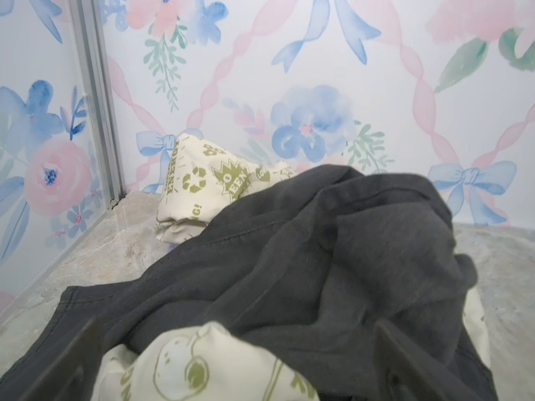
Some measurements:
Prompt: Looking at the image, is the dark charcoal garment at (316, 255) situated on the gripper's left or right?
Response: Hmm, right.

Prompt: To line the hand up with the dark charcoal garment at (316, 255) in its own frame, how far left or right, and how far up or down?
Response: Go 2.4 in to the right and 2.2 in down.

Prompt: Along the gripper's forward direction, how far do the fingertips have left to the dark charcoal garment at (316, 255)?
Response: I'd say 3.8 in.

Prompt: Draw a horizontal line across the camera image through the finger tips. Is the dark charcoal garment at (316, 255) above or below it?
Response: The dark charcoal garment at (316, 255) appears above the finger tips in the camera image.

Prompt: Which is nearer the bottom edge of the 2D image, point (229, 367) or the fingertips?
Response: Point (229, 367) is closer to the bottom edge than the fingertips.

